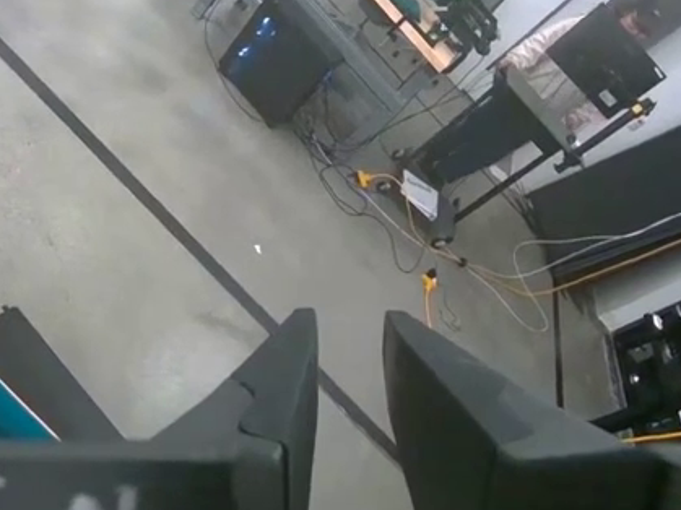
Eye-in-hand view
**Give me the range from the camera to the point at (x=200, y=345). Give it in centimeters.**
Around 178.0 cm.

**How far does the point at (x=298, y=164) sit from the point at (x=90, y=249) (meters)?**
Around 1.405 m.

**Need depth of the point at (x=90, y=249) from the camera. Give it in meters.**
Around 1.661 m.

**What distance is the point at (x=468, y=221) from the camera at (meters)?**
Around 4.046 m.

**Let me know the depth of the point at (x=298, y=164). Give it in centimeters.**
Around 284.9 cm.

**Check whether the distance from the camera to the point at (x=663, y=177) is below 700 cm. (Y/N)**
Y.

